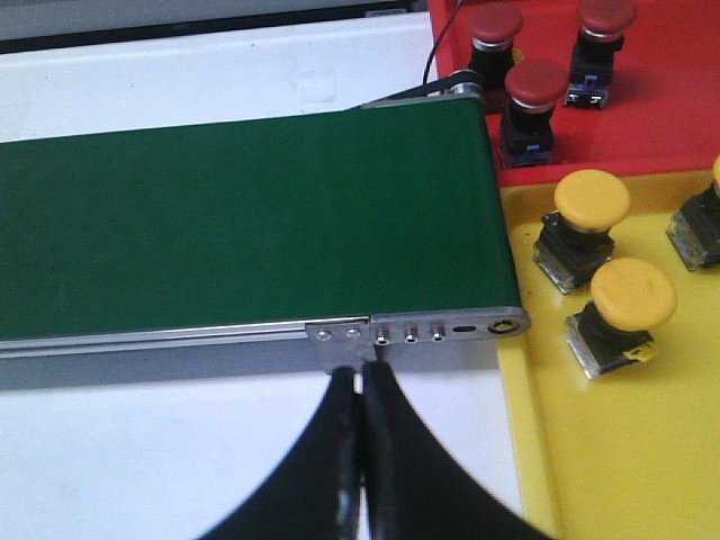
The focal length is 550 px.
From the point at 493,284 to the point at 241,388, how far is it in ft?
0.56

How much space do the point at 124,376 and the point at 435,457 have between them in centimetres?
32.8

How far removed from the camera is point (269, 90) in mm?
485

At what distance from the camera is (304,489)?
70 millimetres

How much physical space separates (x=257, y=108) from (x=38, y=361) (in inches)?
10.06

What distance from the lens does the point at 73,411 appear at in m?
0.35

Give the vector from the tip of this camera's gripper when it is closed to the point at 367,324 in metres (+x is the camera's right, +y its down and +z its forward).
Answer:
(0.003, 0.003, 0.166)

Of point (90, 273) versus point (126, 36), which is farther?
point (126, 36)

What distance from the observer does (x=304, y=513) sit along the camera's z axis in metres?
0.07

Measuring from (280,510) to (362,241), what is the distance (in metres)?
0.24

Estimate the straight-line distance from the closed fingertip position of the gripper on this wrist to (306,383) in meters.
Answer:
0.23

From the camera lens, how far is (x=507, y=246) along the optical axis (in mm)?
298

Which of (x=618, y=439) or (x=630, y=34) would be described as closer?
(x=618, y=439)

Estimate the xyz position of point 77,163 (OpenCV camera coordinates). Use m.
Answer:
(-0.180, -0.060, 0.360)

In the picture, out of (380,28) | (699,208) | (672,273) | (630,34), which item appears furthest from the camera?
(380,28)

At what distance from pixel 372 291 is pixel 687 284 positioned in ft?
0.67

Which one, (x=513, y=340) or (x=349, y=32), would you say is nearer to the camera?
(x=513, y=340)

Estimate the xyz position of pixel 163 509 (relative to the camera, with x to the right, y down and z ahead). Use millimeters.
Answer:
(-108, 141, 314)

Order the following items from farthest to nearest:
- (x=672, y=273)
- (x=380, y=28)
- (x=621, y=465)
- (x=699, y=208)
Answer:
(x=380, y=28) → (x=672, y=273) → (x=699, y=208) → (x=621, y=465)

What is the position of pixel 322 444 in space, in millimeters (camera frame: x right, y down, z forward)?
(-5, 28, 81)

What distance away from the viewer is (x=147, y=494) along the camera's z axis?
1.045 feet

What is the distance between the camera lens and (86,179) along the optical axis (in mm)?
352

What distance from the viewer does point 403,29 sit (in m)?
0.51

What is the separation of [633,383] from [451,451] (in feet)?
0.36

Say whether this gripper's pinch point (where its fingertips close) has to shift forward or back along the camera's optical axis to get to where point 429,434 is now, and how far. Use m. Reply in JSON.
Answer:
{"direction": "back", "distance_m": 0.032}

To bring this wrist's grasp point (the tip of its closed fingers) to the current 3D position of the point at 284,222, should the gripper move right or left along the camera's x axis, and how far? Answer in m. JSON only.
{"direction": "left", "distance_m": 0.045}

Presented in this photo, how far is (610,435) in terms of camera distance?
0.999 feet
